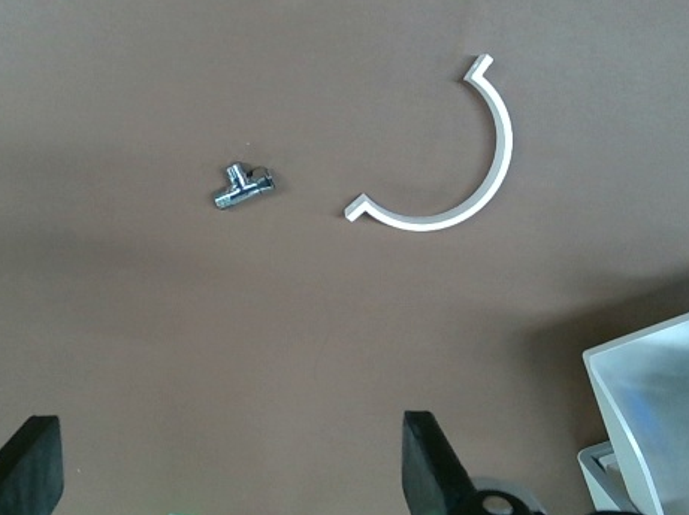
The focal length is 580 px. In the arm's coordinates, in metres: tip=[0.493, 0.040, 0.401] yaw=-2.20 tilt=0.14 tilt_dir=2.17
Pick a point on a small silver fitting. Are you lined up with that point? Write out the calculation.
Small silver fitting: at (239, 188)
Spot straight below the gripper: (281, 178)
Gap right in the image ≈ -0.038 m
Gap up in the image ≈ -0.005 m
Image right, in the arm's axes = (cos(yaw), sin(yaw)) = (cos(-2.20), sin(-2.20)) = (-0.589, -0.808)
Image up, in the arm's axes = (-sin(yaw), cos(yaw)) = (0.808, -0.589)
Move = gap right × image right + gap up × image up = -0.038 × (-0.589, -0.808) + (-0.005) × (0.808, -0.589) = (0.018, 0.034) m
Goal = tip + move = (0.493, 0.040) + (0.018, 0.034) = (0.511, 0.074) m
Distance to move = √(0.018² + 0.034²) = 0.038 m
Lined up (within 0.02 m)? 0.038 ≥ 0.02, so no
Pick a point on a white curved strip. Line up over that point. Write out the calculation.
White curved strip: at (502, 145)
Spot straight below the gripper: (281, 178)
Gap right in the image ≈ 0.205 m
Gap up in the image ≈ 0.031 m
Image right, in the arm's axes = (cos(yaw), sin(yaw)) = (cos(-2.20), sin(-2.20)) = (-0.589, -0.808)
Image up, in the arm's axes = (-sin(yaw), cos(yaw)) = (0.808, -0.589)
Move = gap right × image right + gap up × image up = 0.205 × (-0.589, -0.808) + 0.031 × (0.808, -0.589) = (-0.096, -0.184) m
Goal = tip + move = (0.493, 0.040) + (-0.096, -0.184) = (0.397, -0.144) m
Distance to move = √((-0.096)² + (-0.184)²) = 0.208 m
Lined up to begin with (within 0.02 m)? 0.208 ≥ 0.02, so no
